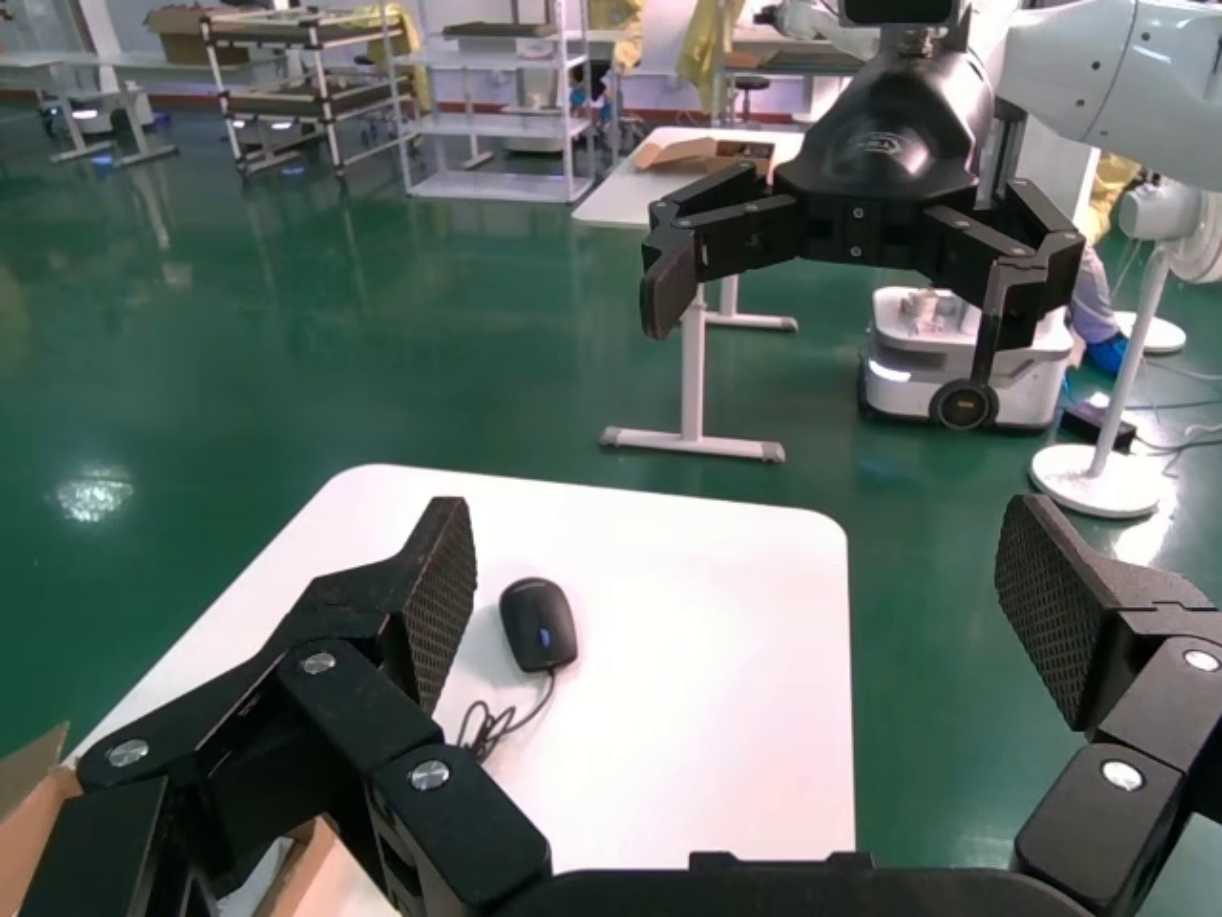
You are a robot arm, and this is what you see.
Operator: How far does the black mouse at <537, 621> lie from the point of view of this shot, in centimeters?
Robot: Approximately 70.0 cm.
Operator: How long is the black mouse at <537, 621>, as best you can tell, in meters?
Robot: Approximately 0.080 m.
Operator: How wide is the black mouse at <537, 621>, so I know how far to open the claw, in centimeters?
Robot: Approximately 5.6 cm.
